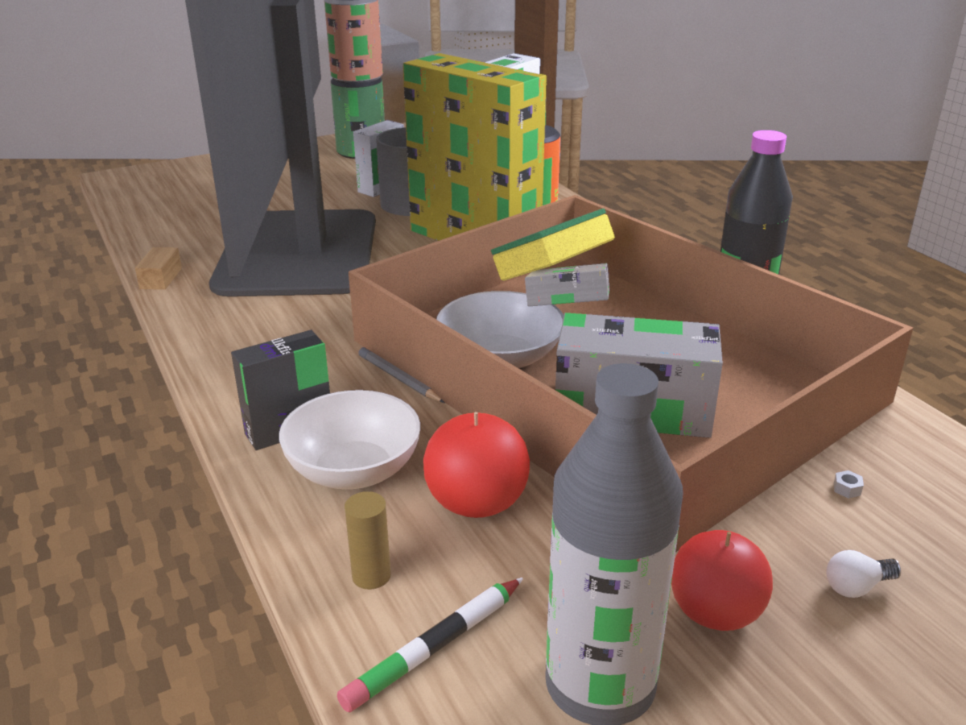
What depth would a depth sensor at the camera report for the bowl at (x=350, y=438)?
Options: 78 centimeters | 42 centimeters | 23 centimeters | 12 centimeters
78 centimeters

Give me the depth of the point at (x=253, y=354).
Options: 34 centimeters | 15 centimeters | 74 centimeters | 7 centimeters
74 centimeters

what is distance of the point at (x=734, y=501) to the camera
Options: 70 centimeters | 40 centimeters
70 centimeters

